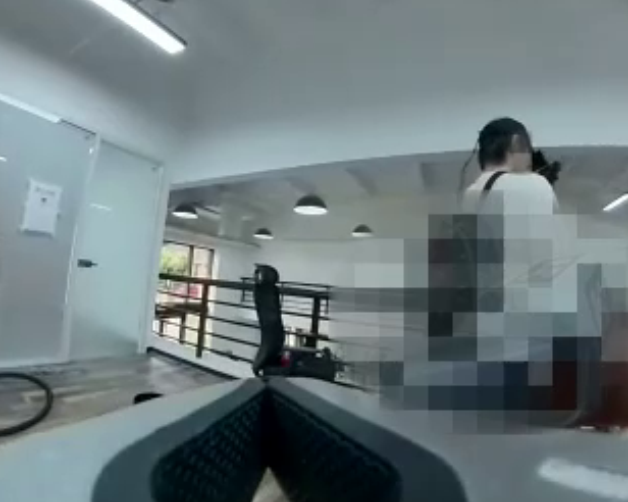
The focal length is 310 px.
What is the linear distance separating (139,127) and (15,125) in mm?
1432

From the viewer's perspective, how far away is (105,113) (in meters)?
2.622

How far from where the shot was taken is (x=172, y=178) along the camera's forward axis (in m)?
3.496

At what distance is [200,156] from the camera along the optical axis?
131.59 inches

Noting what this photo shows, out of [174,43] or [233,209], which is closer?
[174,43]

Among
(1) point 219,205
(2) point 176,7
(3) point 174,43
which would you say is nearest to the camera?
(3) point 174,43

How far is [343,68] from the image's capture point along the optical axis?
2.705 meters

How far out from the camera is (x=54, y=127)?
7.012 feet

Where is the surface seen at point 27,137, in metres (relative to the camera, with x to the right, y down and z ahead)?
(-2.529, -1.011, 1.916)

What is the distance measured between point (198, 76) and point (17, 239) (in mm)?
2809

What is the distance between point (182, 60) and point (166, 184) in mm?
1551

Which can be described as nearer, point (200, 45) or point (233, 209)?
point (200, 45)

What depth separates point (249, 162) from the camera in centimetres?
299.4

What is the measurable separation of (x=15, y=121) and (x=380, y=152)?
3214 millimetres

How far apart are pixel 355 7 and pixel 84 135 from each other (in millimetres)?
3060

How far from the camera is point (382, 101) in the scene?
8.224 feet

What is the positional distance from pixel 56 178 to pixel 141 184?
3.442 feet

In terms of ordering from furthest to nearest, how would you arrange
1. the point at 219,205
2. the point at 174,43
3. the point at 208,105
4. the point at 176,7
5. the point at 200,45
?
the point at 219,205
the point at 208,105
the point at 200,45
the point at 176,7
the point at 174,43

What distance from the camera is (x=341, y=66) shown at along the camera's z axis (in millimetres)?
2719

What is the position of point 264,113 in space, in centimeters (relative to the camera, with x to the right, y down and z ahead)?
(-49.5, -145.6, 302.4)

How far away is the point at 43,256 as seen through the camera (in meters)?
2.166

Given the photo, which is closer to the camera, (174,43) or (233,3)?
(174,43)

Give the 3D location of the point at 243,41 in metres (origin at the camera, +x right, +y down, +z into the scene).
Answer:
(-0.709, -2.327, 2.917)
